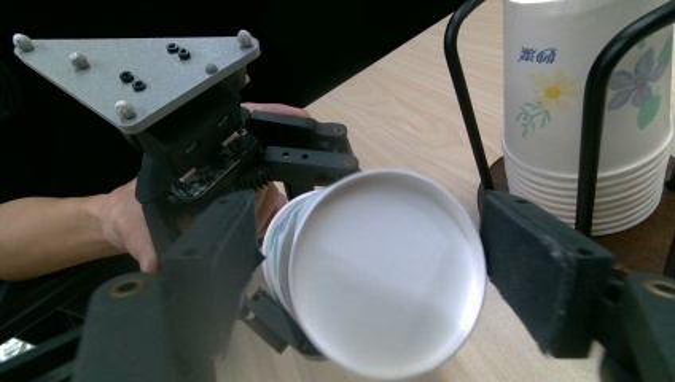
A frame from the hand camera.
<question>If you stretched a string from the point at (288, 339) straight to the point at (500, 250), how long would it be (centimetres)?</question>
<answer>8.7 cm</answer>
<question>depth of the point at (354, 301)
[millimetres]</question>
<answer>89 mm</answer>
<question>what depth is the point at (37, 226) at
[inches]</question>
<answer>11.0 in</answer>
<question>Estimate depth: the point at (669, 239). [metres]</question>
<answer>0.166 m</answer>
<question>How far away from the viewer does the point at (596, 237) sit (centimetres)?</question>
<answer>18.0 cm</answer>
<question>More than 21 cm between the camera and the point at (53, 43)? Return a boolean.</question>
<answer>False</answer>
